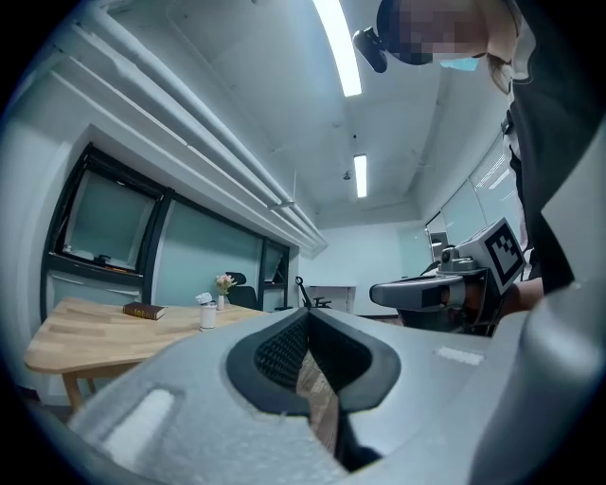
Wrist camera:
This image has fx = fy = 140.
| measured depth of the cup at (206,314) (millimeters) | 611 |
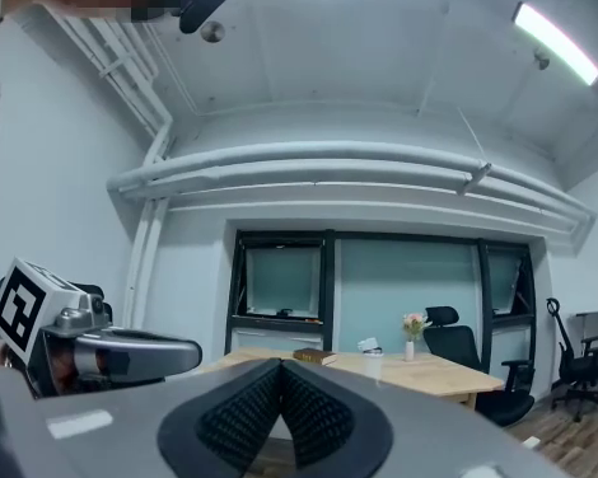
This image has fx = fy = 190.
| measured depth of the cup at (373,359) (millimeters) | 690 |
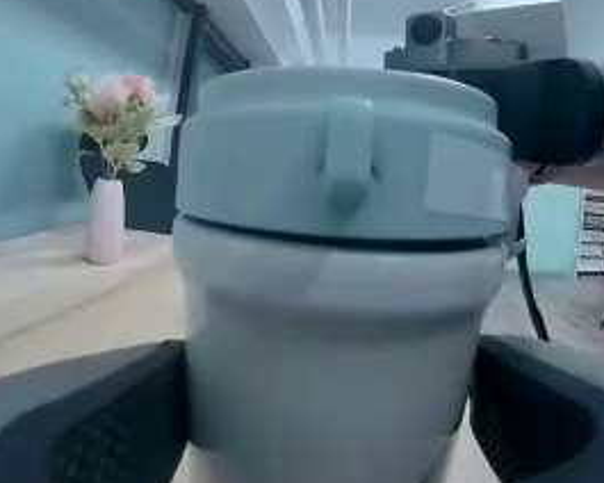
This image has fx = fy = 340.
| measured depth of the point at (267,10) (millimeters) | 1876 |
